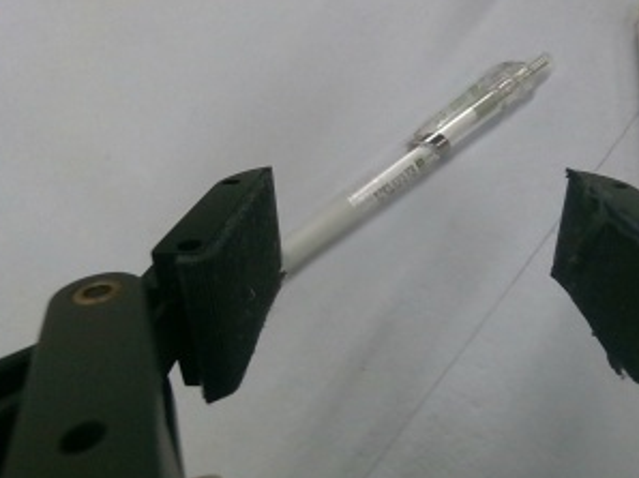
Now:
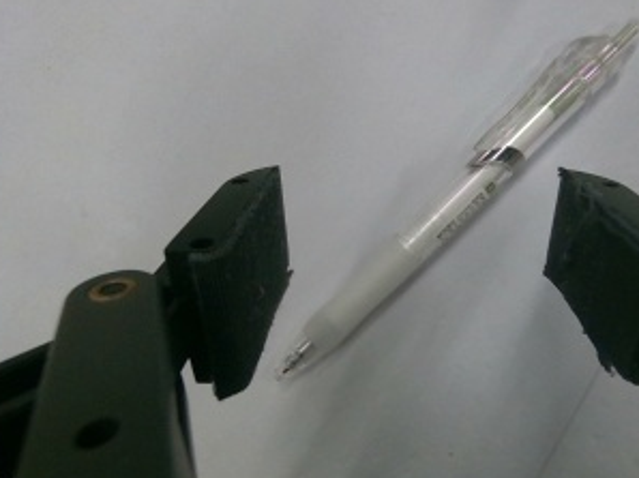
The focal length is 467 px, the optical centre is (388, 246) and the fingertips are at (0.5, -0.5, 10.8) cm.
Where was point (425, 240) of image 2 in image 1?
[365, 197]
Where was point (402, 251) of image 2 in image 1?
[346, 204]
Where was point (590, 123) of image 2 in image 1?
[508, 126]
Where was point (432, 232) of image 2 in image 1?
[371, 191]
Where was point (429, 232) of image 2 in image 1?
[369, 191]
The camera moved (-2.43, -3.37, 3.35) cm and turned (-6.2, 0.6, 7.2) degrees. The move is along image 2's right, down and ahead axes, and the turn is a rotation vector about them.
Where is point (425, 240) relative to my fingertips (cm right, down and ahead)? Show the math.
In image 1: (365, 197)
Lens distortion: small
Without the rotation = (365, 197) rotated by (6.2, -0.6, -7.2) degrees = (350, 149)
Disparity in y = 149 - 240 = -91 px
Pixels from centre = 149 - 246 = -97 px
Depth = (focal length * move down - pixels from centre * move ahead) / disparity = (467 * (-3.37) - (-97) * 3.35) / (-91) = (-1573.79 - (-324.95)) / (-91) = -1248.84 / (-91) = 13.7 cm
Right of the camera = (x - centre x) * depth / focal length = (425 - 388) * 13.7 / 467 = 1.1 cm
Down from the camera = (y - centre y) * depth / focal length = (240 - 246) * 13.7 / 467 = -0.2 cm
Offset = (right, down, depth) - fingertips = (1.1, -0.2, 13.7) - (0.5, -0.5, 10.8) = (0.6, 0.3, 2.9) cm
Would the fingertips close on that exact spot? no
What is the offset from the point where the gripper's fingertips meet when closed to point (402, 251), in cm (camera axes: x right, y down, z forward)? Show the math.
In image 1: (346, 204)
Lens distortion: small
Without the rotation = (346, 204) rotated by (6.2, -0.6, -7.2) degrees = (332, 158)
Disparity in y = 158 - 251 = -93 px
Pixels from centre = 158 - 246 = -88 px
Depth = (focal length * move down - pixels from centre * move ahead) / disparity = (467 * (-3.37) - (-88) * 3.35) / (-93) = (-1573.79 - (-294.8)) / (-93) = -1278.99 / (-93) = 13.8 cm
Right of the camera = (x - centre x) * depth / focal length = (402 - 388) * 13.8 / 467 = 0.4 cm
Down from the camera = (y - centre y) * depth / focal length = (251 - 246) * 13.8 / 467 = 0.1 cm
Offset = (right, down, depth) - fingertips = (0.4, 0.1, 13.8) - (0.5, -0.5, 10.8) = (-0.1, 0.6, 3.0) cm
Would the fingertips close on that exact spot? no
